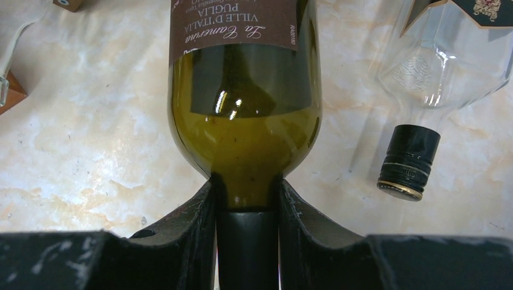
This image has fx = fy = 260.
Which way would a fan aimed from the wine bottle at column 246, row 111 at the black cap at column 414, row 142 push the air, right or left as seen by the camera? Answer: right
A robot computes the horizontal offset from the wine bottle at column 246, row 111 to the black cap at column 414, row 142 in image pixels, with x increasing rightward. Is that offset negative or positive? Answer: positive
